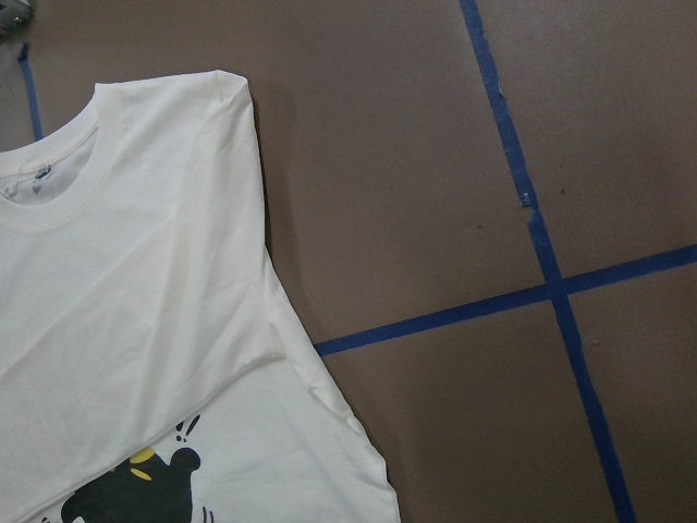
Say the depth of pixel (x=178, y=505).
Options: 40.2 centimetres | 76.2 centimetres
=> 40.2 centimetres
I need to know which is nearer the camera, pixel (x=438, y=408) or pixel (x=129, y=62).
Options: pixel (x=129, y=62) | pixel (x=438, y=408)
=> pixel (x=438, y=408)
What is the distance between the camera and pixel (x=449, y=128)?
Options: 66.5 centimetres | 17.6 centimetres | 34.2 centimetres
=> 34.2 centimetres
